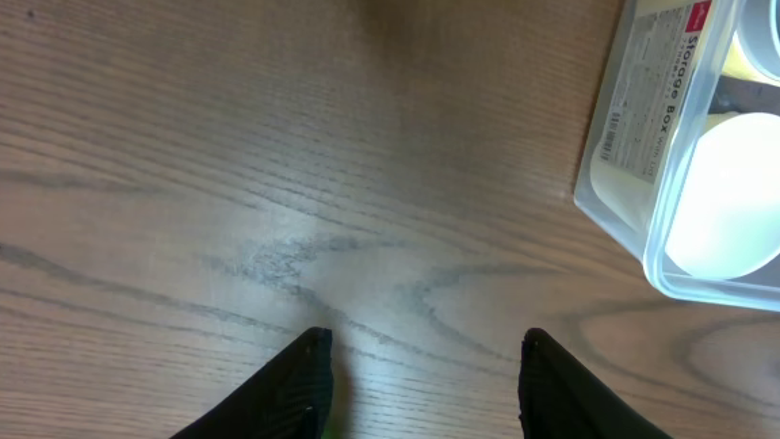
<question>Moving forward 5.6 cm along where it's aimed, does the hand stay short of the container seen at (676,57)?</question>
<answer>Yes.</answer>
<question>To aim at the container, where should the TCP go, across and up or down?</question>
<answer>Right: 11.4 cm, then up: 4.4 cm.</answer>
